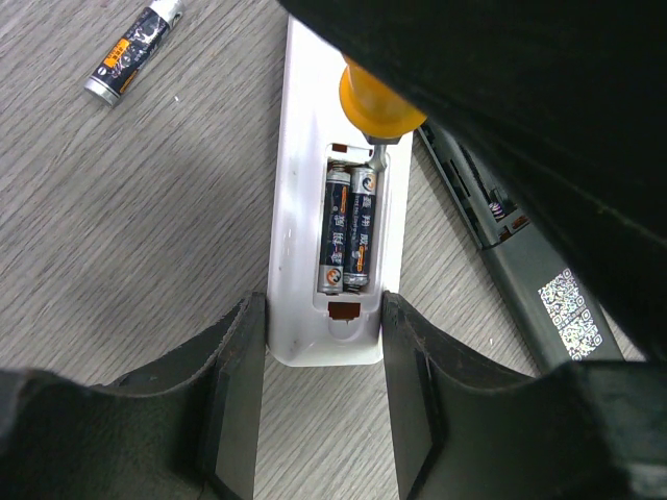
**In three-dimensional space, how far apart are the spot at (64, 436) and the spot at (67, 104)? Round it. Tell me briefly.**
They're about 0.13 metres apart.

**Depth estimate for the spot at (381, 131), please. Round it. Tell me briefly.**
The camera is 0.08 metres from the spot at (381, 131).

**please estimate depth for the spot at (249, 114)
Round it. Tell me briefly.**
Its depth is about 0.15 metres.

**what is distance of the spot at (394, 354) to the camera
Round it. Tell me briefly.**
The spot at (394, 354) sits about 0.12 metres away.

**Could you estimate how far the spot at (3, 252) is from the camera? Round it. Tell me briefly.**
Close to 0.13 metres.

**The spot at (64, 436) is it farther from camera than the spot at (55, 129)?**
No

